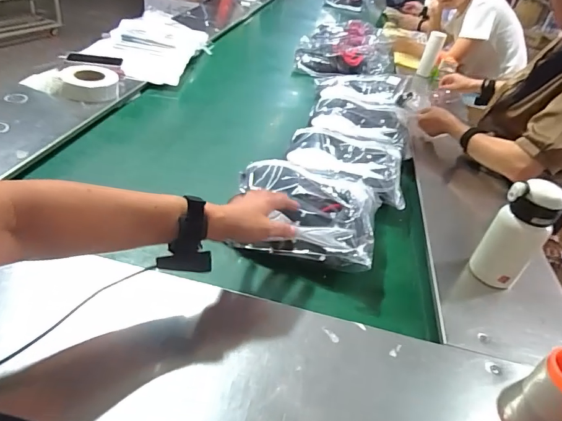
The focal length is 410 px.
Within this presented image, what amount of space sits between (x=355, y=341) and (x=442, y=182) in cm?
72.3

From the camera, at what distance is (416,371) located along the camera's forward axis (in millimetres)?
549

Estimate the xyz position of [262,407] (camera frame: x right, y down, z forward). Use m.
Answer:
(-0.022, 0.233, 0.479)

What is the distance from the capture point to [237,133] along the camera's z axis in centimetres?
111.9

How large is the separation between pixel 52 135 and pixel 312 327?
70.0 cm

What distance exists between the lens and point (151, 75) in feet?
4.521

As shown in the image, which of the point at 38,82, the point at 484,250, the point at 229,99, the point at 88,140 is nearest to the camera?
the point at 484,250

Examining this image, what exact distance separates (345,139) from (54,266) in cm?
67.6

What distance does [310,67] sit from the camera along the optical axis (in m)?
1.592

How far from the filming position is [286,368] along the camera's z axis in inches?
20.62

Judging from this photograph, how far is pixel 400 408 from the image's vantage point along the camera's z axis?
50.3cm

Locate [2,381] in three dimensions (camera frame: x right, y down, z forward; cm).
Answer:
(-31.8, 19.5, 46.3)

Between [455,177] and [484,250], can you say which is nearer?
[484,250]

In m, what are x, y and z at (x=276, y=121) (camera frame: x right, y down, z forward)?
(-0.014, -0.265, 1.204)

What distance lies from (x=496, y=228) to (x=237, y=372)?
1.597 ft

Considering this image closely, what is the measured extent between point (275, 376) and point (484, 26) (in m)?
1.856

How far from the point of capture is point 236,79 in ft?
4.952

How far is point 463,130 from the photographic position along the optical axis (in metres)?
1.092

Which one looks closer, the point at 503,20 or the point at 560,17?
the point at 560,17

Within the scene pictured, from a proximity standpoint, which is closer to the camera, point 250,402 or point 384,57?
point 250,402

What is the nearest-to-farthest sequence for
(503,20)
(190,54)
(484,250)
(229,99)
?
(484,250)
(229,99)
(190,54)
(503,20)

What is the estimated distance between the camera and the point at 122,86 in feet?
3.832

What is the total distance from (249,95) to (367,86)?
15.64 inches
